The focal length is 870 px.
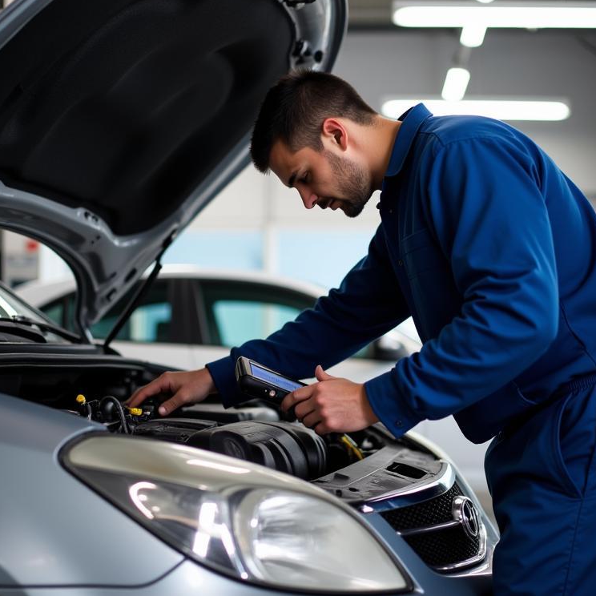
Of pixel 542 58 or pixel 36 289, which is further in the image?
pixel 542 58

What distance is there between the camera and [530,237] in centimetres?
140

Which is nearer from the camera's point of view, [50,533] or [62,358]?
[50,533]

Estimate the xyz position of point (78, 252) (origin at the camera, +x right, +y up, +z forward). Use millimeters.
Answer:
(-665, 137, 2643)

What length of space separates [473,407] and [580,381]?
20 cm

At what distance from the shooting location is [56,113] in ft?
6.72

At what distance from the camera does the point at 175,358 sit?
15.4 feet

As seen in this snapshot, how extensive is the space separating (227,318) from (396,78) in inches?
300

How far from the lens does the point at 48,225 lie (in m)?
2.45

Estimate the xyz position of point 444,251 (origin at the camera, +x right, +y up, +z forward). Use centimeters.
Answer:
(26, 8, 155)

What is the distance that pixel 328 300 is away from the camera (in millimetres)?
2130

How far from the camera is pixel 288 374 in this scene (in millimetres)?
2091

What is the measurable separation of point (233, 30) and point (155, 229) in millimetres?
813

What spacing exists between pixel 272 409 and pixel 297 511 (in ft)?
6.06

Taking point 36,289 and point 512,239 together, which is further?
point 36,289

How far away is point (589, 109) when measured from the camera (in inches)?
456

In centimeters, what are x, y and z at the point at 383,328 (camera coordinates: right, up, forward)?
(21, -8, 213)

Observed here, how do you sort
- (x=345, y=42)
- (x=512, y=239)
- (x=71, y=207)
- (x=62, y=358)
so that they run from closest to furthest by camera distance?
(x=512, y=239) → (x=62, y=358) → (x=71, y=207) → (x=345, y=42)

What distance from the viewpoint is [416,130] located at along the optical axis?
1.64 m

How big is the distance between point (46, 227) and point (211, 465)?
141 centimetres

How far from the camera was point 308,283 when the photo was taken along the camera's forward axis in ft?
16.0

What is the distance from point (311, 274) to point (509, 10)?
18.5 ft

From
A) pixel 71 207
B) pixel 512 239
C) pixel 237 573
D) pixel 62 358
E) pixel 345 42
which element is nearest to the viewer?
pixel 237 573
